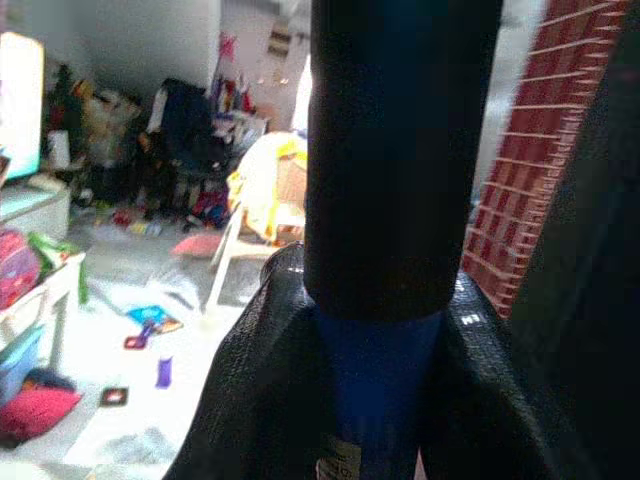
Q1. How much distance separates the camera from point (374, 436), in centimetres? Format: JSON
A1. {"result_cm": 6.7}

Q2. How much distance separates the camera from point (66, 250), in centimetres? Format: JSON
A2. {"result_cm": 118.1}

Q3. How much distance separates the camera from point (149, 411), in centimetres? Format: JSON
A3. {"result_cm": 121.9}

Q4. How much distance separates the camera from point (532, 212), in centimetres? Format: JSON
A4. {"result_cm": 70.3}

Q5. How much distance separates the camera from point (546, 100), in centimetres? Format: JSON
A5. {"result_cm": 74.0}

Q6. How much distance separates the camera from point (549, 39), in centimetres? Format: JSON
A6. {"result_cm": 77.4}

